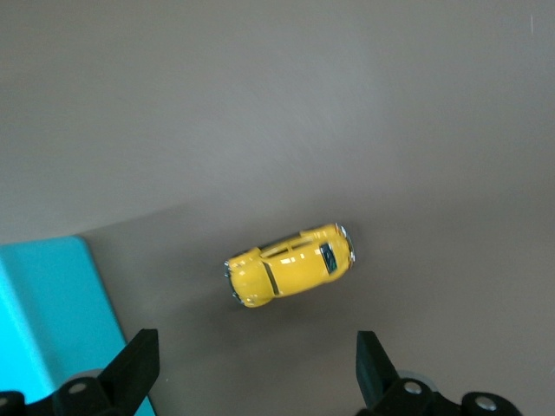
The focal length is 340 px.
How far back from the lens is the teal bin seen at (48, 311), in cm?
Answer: About 23.1 centimetres.
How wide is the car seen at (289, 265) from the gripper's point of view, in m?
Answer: About 0.045 metres.
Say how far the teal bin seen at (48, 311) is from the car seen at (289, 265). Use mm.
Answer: About 173 millimetres.
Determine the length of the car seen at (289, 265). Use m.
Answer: About 0.108 metres.
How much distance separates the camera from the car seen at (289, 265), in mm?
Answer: About 265 millimetres.
